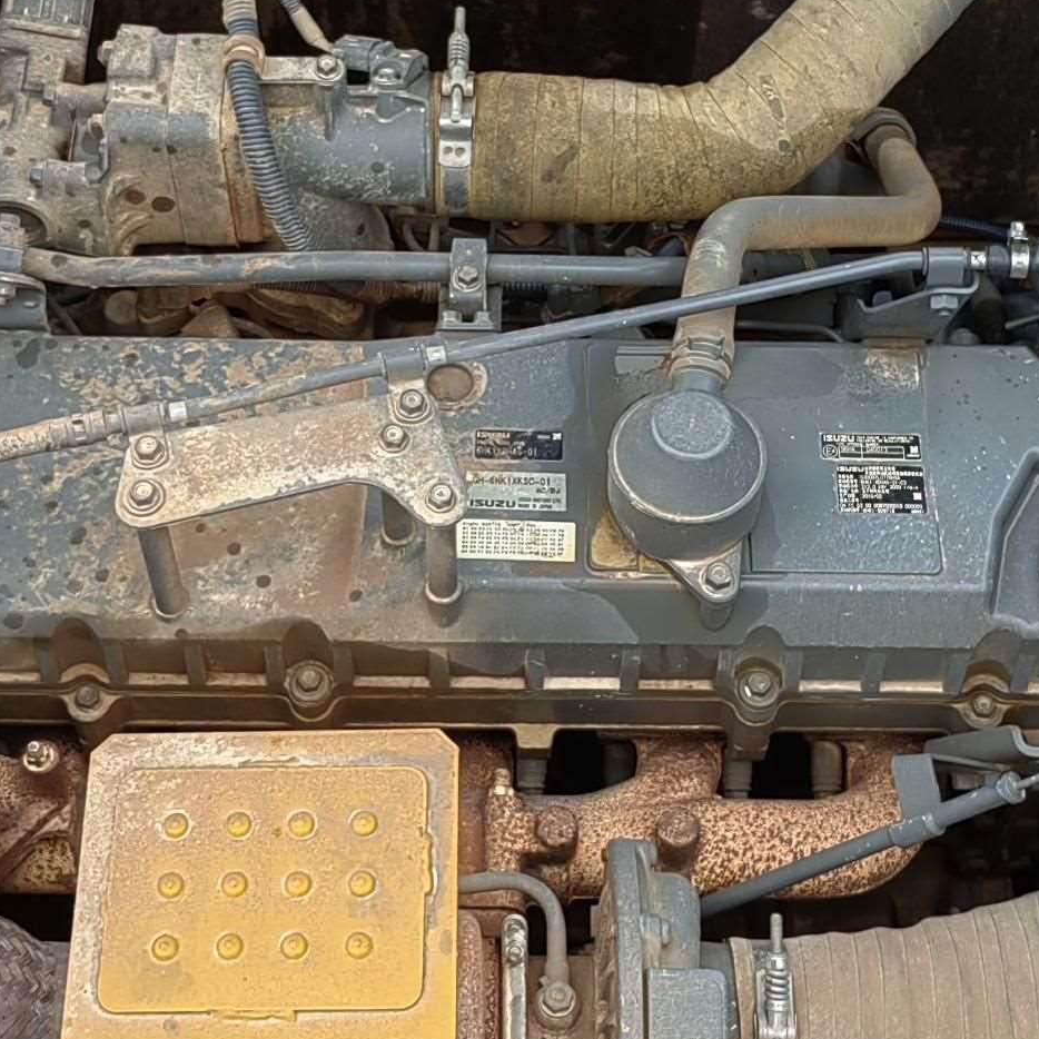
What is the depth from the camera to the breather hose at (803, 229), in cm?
135.0
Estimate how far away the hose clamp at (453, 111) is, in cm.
144.7
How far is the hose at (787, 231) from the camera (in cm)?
135.0
